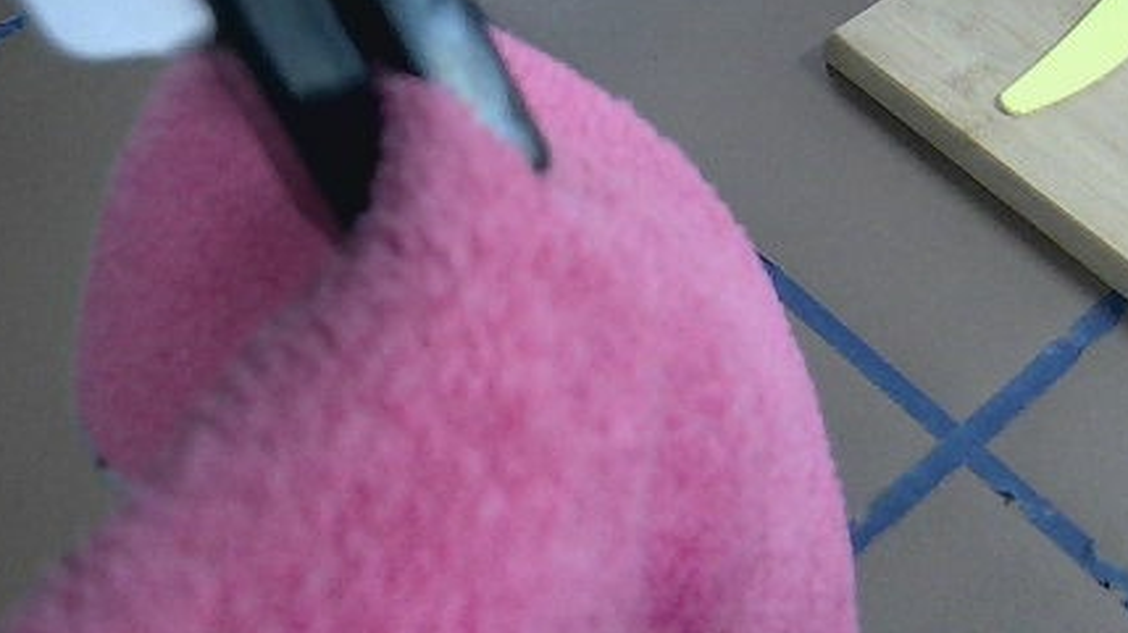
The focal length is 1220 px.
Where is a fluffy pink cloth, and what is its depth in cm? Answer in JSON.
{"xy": [474, 555], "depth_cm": 9.6}
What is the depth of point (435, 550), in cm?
9.4
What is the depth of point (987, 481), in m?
0.394
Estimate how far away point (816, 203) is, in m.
0.463
